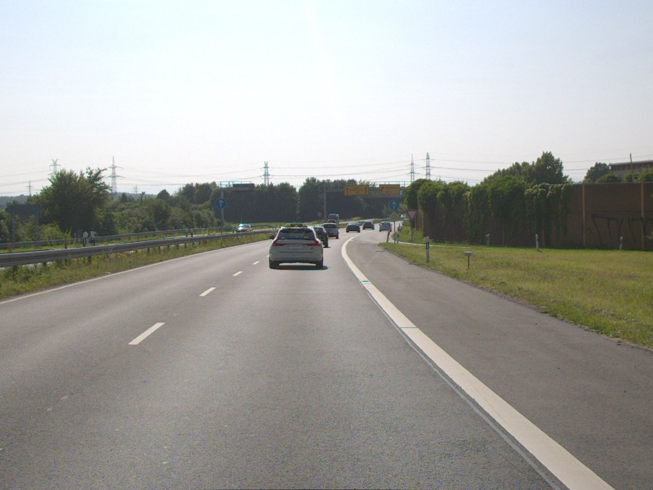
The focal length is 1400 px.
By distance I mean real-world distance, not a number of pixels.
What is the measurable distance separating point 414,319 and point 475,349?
5.58m

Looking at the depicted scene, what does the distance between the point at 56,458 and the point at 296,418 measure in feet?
8.46

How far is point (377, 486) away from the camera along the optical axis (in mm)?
8323

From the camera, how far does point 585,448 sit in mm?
9888

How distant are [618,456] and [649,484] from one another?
3.24ft

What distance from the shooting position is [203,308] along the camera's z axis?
26.1 metres

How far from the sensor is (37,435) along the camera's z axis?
10.2 meters

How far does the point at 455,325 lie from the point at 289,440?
12.0m

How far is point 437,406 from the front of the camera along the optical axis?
12065mm

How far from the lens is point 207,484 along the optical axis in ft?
27.4

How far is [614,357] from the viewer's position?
16775 millimetres

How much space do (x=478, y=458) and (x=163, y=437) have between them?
2.38 metres

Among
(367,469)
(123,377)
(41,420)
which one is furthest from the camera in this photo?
(123,377)

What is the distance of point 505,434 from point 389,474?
2013mm

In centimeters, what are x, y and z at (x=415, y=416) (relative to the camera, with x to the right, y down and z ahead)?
(74, 142, 1171)

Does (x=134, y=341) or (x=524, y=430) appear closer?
(x=524, y=430)

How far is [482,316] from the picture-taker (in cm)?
2443

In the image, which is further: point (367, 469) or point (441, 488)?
point (367, 469)

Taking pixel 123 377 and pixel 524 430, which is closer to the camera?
pixel 524 430

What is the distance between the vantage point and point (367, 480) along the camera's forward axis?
8.55 m

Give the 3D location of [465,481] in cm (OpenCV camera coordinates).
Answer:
(84, 142, 850)

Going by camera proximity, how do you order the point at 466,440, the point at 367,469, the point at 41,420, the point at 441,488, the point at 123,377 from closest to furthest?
the point at 441,488, the point at 367,469, the point at 466,440, the point at 41,420, the point at 123,377

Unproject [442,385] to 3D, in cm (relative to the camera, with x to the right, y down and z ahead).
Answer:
(113, 137, 1369)
